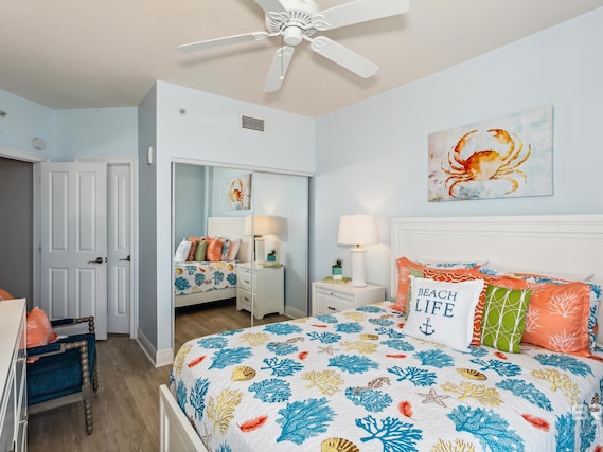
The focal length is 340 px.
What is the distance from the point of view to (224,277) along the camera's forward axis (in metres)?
3.63

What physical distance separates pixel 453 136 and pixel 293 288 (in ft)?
7.82

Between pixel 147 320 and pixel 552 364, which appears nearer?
pixel 552 364

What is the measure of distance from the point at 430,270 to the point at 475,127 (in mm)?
1203

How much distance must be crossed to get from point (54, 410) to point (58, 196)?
228 cm

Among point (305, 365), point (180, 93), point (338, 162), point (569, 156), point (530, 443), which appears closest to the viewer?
point (530, 443)

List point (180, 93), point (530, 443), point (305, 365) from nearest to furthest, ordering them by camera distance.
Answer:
point (530, 443) < point (305, 365) < point (180, 93)

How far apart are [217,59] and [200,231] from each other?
1.57m

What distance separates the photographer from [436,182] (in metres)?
2.90

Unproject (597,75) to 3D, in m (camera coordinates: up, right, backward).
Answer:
(0.92, 1.81, -2.06)

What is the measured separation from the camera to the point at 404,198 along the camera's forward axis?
10.5ft

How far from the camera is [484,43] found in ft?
8.03

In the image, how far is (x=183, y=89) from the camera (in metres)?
3.27

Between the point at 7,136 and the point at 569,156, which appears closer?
the point at 569,156

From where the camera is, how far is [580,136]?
2.13 meters

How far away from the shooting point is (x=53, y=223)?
149 inches

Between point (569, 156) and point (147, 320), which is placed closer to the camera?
point (569, 156)

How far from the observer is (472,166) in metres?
2.66

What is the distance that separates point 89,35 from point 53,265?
260 cm

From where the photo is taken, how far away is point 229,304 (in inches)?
144

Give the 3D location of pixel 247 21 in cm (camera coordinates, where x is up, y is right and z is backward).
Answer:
(132, -35, -220)

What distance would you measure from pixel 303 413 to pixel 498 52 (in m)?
2.77

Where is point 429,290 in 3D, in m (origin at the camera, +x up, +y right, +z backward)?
(-0.38, 0.75, -1.98)
